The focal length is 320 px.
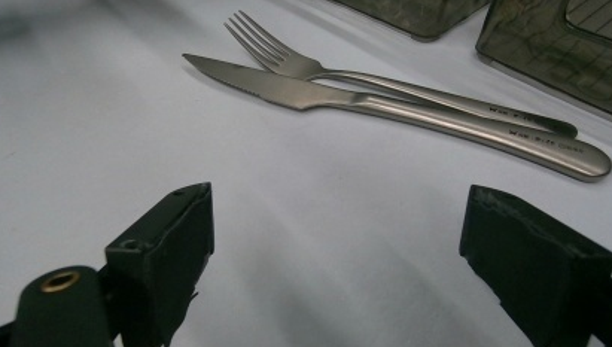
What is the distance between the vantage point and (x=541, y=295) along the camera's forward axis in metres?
0.066

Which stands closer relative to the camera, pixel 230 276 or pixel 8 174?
pixel 230 276

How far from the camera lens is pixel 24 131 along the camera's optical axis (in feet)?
0.633

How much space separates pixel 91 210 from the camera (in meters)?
0.150

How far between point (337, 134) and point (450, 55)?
91 mm

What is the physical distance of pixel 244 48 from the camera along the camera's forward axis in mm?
220

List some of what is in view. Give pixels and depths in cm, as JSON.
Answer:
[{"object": "knife", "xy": [362, 99], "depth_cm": 16.8}]

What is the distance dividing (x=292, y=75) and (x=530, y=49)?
0.124 m

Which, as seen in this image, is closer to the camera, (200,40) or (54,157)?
(54,157)

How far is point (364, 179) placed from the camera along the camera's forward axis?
0.144 m

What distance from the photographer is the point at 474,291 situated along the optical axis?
11.1 cm

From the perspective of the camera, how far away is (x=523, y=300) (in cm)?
7.1

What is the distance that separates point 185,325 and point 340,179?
84mm

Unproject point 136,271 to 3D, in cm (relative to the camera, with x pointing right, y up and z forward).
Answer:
(-2.9, -1.7, 5.4)

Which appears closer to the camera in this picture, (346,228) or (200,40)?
(346,228)

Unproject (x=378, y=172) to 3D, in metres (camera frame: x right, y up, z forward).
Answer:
(0.033, 0.001, 0.146)

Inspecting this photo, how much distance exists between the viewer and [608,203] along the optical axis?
0.125m
